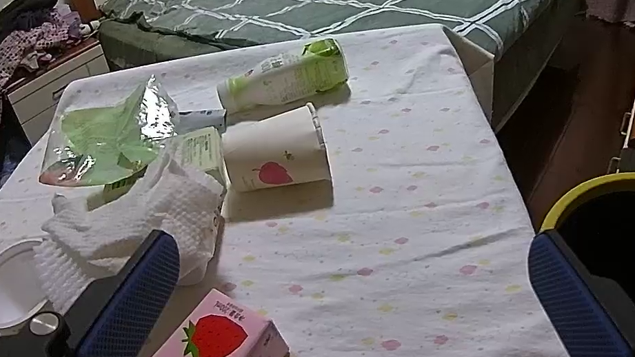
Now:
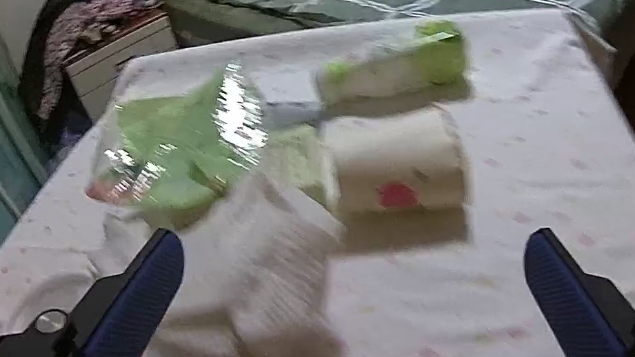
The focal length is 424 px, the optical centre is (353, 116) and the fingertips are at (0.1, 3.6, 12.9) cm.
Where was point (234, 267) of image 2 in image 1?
[144, 214]
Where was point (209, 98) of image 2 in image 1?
[133, 106]
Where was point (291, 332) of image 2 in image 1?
[187, 262]
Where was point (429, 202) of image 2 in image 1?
[298, 178]
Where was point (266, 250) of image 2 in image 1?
[167, 202]
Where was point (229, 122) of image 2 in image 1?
[148, 120]
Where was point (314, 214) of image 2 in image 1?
[204, 180]
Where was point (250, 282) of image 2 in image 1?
[154, 221]
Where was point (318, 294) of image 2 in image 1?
[204, 235]
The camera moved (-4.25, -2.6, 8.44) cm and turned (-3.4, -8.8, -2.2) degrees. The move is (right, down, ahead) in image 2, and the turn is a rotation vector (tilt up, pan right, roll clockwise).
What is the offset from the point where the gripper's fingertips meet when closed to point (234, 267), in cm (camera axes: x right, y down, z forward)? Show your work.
Same point in image 1: (144, 214)
Lens distortion: large, but it has little effect on this depth
Without the rotation = (144, 214) rotated by (3.4, 8.8, 2.2) degrees = (219, 176)
Disparity in y = 176 - 267 = -91 px
Pixels from centre = 176 - 116 = 60 px
Depth = (focal length * move down - pixels from centre * move ahead) / disparity = (424 * (-2.6) - 60 * 8.44) / (-91) = (-1102.4 - 506.4) / (-91) = -1608.8 / (-91) = 17.7 cm
Right of the camera ~ -5.4 cm
Down from the camera ~ 6.8 cm
From the fingertips = (right, down, depth) - fingertips = (-5.4, 6.8, 17.7) - (0.1, 3.6, 12.9) = (-5.5, 3.2, 4.8) cm
If I closed now, would that point be between the fingertips? no
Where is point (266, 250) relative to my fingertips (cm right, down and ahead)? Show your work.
Same point in image 1: (167, 202)
Lens distortion: large, but it has little effect on this depth
Without the rotation = (167, 202) rotated by (3.4, 8.8, 2.2) degrees = (239, 167)
Disparity in y = 167 - 250 = -83 px
Pixels from centre = 167 - 116 = 51 px
Depth = (focal length * move down - pixels from centre * move ahead) / disparity = (424 * (-2.6) - 51 * 8.44) / (-83) = (-1102.4 - 430.44) / (-83) = -1532.84 / (-83) = 18.5 cm
Right of the camera ~ -4.0 cm
Down from the camera ~ 6.1 cm
From the fingertips = (right, down, depth) - fingertips = (-4.0, 6.1, 18.5) - (0.1, 3.6, 12.9) = (-4.1, 2.5, 5.6) cm
If I closed now, would that point be between the fingertips? no
